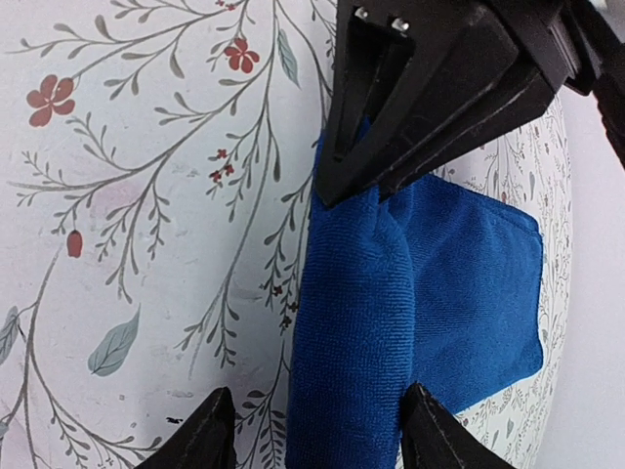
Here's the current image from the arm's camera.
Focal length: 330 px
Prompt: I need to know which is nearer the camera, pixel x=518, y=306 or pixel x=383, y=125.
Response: Pixel x=383, y=125

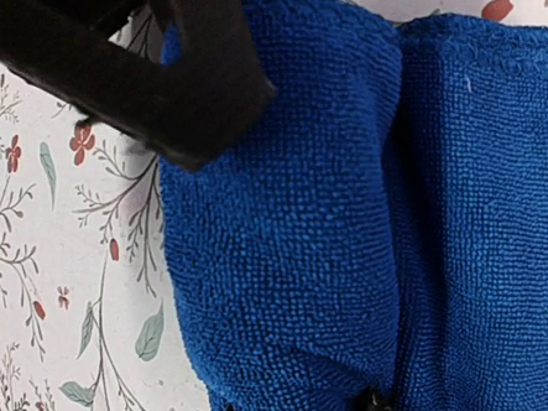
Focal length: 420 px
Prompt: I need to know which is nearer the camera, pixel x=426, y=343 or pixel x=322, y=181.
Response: Pixel x=322, y=181

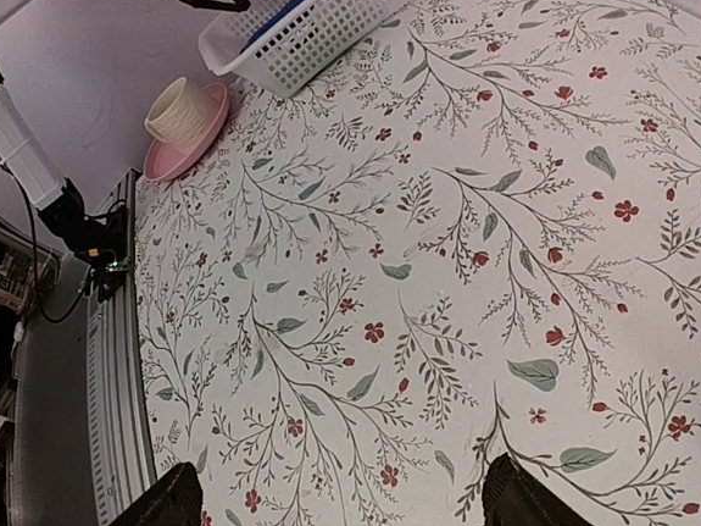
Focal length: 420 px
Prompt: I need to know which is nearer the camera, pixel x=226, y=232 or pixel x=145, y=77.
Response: Pixel x=226, y=232

